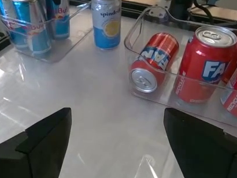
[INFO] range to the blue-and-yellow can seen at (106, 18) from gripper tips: 13.2 inches
